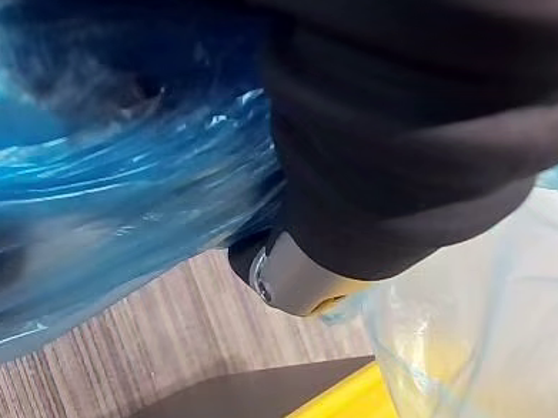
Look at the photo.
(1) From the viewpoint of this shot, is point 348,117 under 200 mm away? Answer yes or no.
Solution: Yes
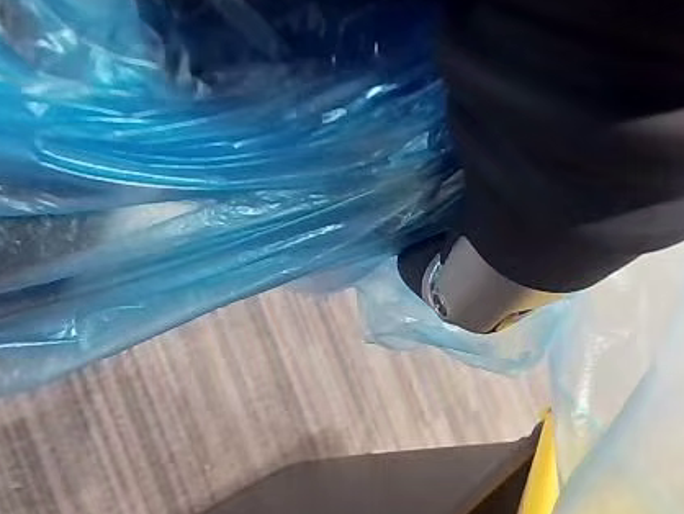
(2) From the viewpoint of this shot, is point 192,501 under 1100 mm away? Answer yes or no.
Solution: Yes
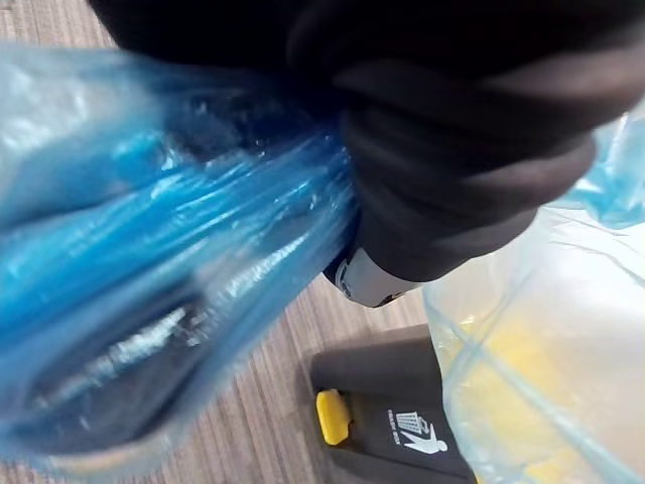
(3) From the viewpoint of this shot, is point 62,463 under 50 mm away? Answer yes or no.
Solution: No
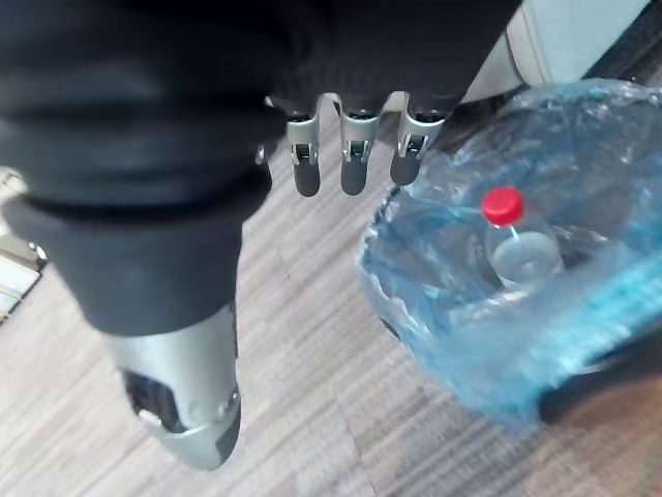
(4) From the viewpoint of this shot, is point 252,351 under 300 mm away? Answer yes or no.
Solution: No
